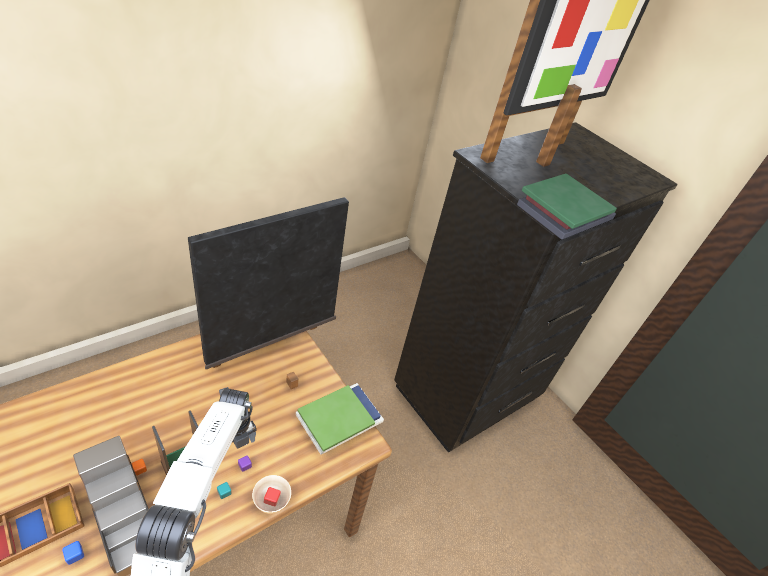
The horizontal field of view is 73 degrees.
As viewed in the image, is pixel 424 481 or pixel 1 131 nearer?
pixel 1 131

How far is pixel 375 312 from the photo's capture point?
10.897ft

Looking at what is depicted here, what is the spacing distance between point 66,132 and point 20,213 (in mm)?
406

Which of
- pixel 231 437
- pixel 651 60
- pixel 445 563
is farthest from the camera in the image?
pixel 445 563

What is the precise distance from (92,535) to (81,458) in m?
0.250

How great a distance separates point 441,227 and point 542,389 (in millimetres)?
1226

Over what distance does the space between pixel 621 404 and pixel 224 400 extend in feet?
6.842

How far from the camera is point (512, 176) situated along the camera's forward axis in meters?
1.852

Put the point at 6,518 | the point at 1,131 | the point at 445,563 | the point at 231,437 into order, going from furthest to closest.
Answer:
1. the point at 445,563
2. the point at 1,131
3. the point at 6,518
4. the point at 231,437

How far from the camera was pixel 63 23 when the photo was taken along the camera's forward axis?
1.830 meters

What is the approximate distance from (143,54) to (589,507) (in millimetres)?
2851

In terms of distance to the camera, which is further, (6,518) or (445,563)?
(445,563)

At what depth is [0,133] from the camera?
1.934 metres

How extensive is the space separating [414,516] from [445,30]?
8.169 feet

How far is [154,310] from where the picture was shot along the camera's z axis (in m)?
2.910

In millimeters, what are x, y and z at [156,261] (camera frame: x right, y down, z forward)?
(-1178, -137, 2705)

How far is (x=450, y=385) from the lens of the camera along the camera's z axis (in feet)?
8.021

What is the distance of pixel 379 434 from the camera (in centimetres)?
185.3

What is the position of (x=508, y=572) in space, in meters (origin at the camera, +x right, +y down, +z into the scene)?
(0.550, 1.256, 2.307)

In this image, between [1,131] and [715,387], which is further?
[715,387]

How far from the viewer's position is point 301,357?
204.1 centimetres

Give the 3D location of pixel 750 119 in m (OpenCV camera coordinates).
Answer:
(1.303, -0.599, 1.857)

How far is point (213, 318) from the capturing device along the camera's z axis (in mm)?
1687
